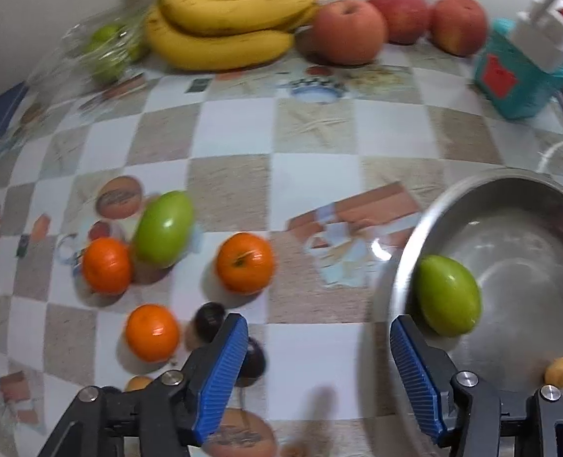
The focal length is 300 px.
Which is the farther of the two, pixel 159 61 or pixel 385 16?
pixel 159 61

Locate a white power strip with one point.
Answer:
[551,37]

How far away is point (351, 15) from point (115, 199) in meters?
0.261

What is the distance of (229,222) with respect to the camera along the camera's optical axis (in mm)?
210

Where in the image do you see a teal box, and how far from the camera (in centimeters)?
(522, 84), 18.7 centimeters

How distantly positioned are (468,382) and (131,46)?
0.397 metres

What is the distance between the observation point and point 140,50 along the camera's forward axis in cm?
29.2

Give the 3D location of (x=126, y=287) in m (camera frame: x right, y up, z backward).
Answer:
(-0.111, -0.040, -0.190)

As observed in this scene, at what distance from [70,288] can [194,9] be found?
0.905 ft

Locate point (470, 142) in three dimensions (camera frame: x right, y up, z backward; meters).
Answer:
(0.163, 0.078, -0.219)

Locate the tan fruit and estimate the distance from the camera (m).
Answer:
(560,371), 0.123 m

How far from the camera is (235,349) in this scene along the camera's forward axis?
10.1 centimetres

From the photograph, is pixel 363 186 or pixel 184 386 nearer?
pixel 184 386

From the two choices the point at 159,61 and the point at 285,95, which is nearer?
the point at 285,95

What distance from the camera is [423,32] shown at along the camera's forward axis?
258 mm

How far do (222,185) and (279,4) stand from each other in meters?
0.182

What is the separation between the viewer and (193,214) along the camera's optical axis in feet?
0.655

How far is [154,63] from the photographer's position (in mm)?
302

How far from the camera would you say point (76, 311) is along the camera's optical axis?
0.644 feet

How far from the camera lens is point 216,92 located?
0.850ft
